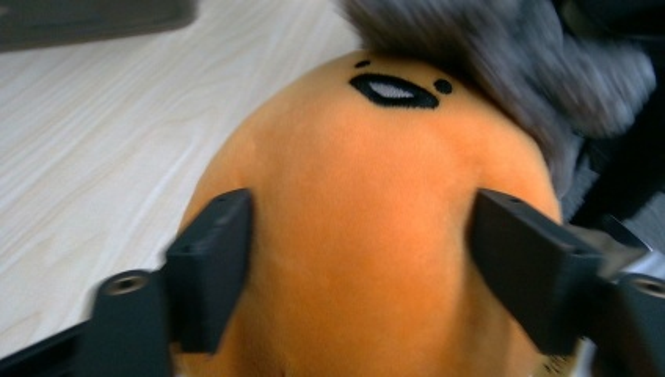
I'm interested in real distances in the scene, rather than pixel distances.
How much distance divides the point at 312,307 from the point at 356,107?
0.053 metres

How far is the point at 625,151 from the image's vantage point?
0.374 metres

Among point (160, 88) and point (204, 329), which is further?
point (160, 88)

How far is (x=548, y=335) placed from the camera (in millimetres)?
67

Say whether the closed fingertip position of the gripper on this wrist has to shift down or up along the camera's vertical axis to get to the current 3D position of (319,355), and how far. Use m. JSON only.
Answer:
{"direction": "down", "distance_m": 0.032}

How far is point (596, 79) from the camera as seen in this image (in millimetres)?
106

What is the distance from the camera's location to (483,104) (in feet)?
0.320

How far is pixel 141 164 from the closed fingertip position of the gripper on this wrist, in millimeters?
149

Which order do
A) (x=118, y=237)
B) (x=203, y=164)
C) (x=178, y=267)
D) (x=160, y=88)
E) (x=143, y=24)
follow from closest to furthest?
(x=178, y=267)
(x=118, y=237)
(x=203, y=164)
(x=160, y=88)
(x=143, y=24)

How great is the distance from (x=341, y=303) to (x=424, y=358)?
0.077ft

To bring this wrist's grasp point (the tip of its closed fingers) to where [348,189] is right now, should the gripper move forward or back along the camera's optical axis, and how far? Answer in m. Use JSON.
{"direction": "back", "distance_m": 0.029}

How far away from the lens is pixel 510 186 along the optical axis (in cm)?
9.1

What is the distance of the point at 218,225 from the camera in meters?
0.074

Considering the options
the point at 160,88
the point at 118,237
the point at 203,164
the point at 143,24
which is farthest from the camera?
the point at 143,24

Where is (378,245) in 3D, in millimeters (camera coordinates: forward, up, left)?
(81, -13, -11)

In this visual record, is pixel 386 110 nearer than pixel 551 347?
No

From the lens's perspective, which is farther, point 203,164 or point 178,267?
point 203,164

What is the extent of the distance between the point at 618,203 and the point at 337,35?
39.0cm

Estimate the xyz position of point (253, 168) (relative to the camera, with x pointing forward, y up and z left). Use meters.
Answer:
(0.095, 0.006, 0.022)

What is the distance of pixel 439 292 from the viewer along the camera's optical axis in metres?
0.082

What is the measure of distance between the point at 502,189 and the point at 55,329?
0.183 metres

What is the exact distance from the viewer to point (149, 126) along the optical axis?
215mm

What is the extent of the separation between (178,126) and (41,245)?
9.6cm

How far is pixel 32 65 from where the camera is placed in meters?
0.237

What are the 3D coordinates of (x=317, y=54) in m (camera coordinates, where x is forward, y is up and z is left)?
(0.274, 0.108, 0.012)

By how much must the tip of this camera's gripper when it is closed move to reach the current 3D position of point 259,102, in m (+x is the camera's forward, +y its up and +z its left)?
(0.122, 0.067, 0.060)

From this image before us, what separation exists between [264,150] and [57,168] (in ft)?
0.547
